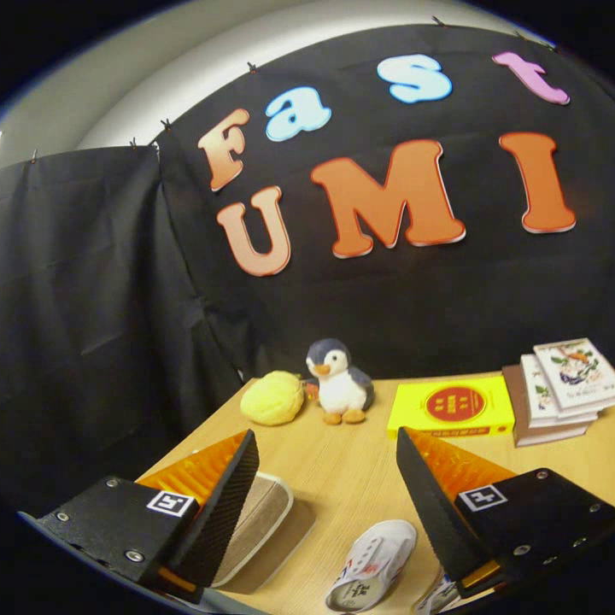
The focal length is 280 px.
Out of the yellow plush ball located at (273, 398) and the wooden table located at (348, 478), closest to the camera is the wooden table.
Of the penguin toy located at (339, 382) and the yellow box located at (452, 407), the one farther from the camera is the penguin toy.
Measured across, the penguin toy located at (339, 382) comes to 11.4 centimetres.
